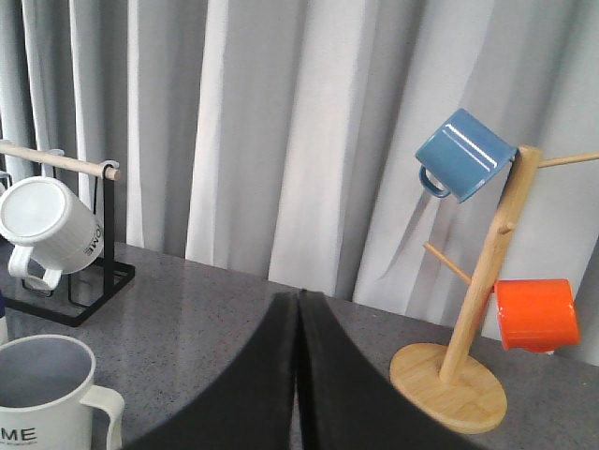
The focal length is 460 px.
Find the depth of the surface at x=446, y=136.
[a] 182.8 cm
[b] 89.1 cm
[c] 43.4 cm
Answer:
c
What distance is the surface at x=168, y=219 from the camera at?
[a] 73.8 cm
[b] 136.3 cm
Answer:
a
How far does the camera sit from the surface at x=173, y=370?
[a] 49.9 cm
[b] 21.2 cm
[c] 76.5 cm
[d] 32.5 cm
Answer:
a
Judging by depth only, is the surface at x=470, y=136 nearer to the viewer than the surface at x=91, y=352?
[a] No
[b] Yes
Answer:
a
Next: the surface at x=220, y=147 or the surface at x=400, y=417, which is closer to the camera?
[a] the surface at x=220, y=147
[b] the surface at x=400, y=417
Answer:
b
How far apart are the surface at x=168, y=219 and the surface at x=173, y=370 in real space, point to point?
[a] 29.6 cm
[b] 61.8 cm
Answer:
a
